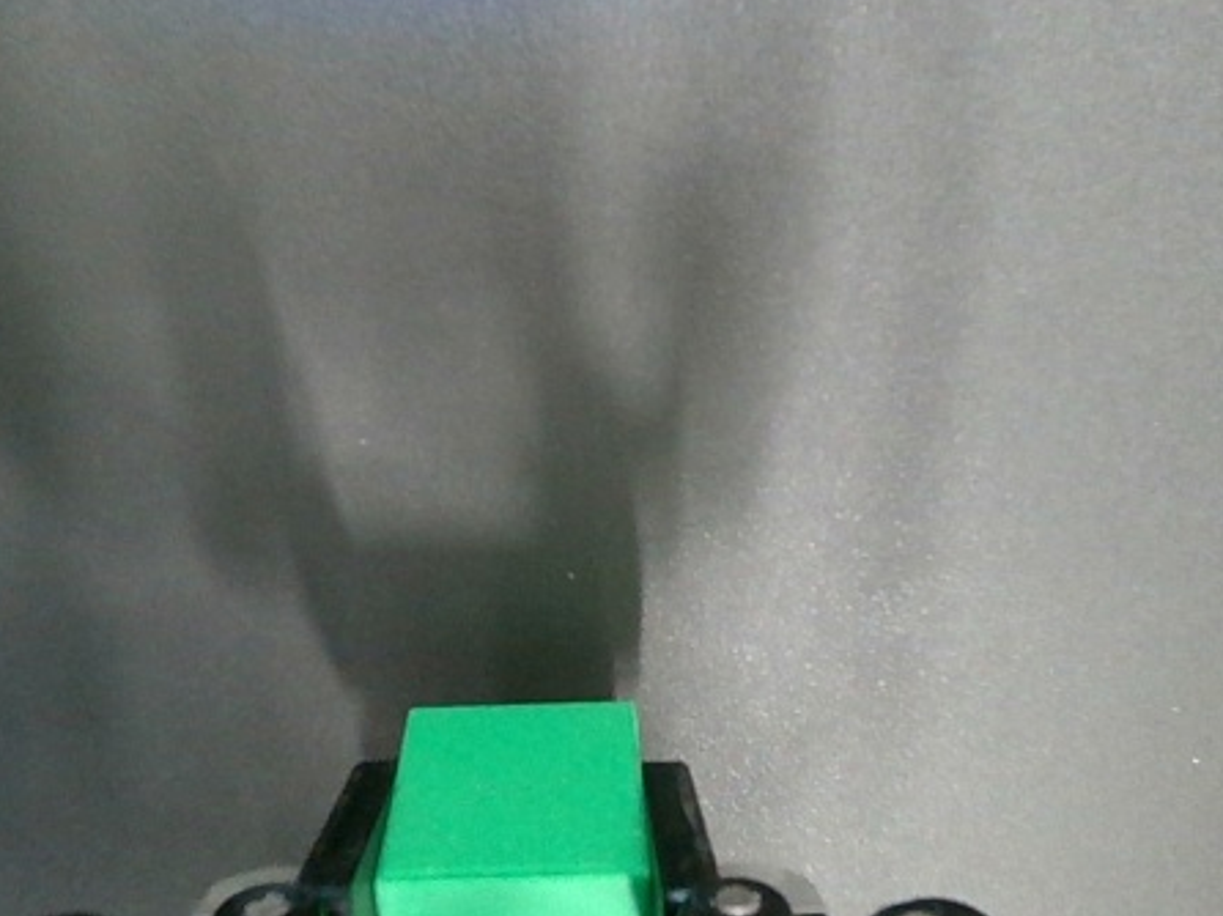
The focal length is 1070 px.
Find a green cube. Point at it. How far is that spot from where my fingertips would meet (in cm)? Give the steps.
Where the fingertips would meet: at (525, 868), depth ≈ 16.4 cm
Green cube: at (514, 873), depth ≈ 13.1 cm
Ahead = object depth - fingertip depth = 13.1 - 16.4 = -3.3 cm
Right of the fingertips ≈ 0.1 cm
Down from the fingertips ≈ -1.2 cm
Distance = √(ahead² + right² + down²) = √((-3.3)² + 0.1² + (-1.2)²) = 3.5 cm
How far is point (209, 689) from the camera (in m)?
0.181
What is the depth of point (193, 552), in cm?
17.0
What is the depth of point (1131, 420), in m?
0.162
